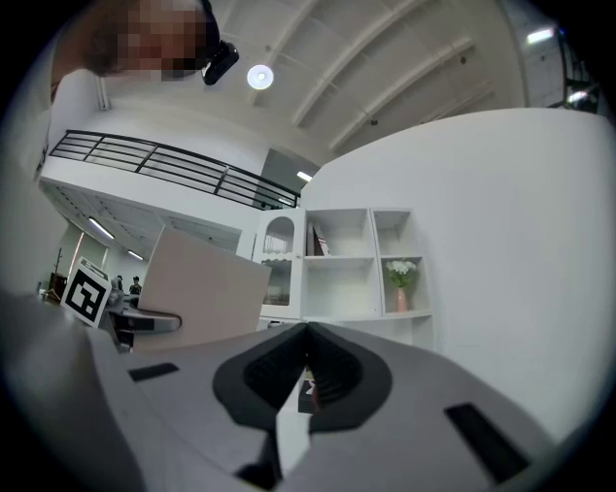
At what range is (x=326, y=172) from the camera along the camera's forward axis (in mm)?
2347

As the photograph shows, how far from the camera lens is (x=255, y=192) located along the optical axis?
260.4 cm

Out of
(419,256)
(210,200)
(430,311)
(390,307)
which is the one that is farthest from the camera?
(210,200)

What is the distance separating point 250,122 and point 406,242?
4274mm

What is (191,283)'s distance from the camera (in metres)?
0.210

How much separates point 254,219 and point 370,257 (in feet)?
6.384

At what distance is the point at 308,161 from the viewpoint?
3720 mm

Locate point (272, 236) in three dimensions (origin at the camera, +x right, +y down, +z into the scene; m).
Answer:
(-0.213, -0.058, 0.865)

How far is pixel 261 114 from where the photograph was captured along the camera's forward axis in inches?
124.97

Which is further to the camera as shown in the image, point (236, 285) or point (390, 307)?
point (390, 307)

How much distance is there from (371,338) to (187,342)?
11.41 inches

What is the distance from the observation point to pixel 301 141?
3.759 metres

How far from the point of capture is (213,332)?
22.0 cm

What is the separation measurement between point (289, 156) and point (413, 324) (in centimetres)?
425.4

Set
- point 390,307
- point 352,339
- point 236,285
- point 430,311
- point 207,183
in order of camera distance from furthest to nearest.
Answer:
point 207,183 > point 390,307 > point 430,311 > point 236,285 > point 352,339

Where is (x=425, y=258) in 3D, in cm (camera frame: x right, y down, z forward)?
(64.8, 7.0, 68.2)

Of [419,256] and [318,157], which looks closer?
[419,256]

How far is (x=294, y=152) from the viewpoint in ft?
11.451

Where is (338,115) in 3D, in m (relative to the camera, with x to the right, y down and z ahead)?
(0.902, -3.893, 3.477)

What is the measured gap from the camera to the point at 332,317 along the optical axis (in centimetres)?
65.7

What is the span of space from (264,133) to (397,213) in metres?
3.861

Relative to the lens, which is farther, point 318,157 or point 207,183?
point 318,157

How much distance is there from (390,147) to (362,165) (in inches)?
15.46
